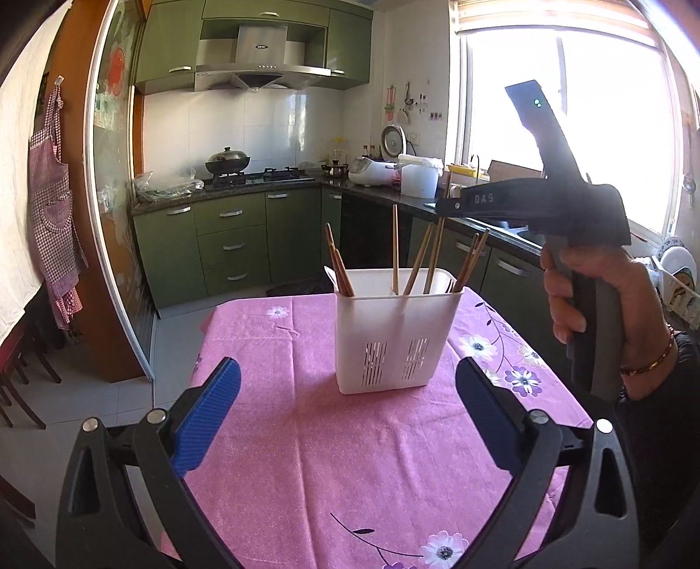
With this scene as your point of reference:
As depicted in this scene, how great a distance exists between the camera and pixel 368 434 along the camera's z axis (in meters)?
0.29

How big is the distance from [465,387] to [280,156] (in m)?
2.31

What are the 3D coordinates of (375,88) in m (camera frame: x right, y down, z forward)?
(0.228, -1.588, 1.712)

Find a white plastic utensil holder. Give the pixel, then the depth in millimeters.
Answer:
[396, 337], 297 millimeters

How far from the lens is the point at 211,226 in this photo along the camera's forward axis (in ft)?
4.92

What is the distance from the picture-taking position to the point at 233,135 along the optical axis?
5.698 ft

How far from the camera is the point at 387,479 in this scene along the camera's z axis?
235 mm

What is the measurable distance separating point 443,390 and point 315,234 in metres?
1.71

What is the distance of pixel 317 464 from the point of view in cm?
25.0

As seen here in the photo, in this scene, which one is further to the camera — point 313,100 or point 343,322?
point 313,100

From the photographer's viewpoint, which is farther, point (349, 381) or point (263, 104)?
point (263, 104)

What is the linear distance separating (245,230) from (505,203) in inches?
67.31

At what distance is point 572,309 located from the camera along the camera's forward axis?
0.13 metres

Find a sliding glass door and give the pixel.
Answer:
[113, 219]

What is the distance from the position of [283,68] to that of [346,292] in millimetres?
1838

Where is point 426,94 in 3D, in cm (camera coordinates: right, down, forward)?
(53.7, -129.8, 141.3)

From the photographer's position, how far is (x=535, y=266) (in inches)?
26.66

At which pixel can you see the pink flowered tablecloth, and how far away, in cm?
(306, 437), 28.1 cm

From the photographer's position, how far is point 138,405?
3.071 ft

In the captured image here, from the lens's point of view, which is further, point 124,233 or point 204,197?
point 204,197
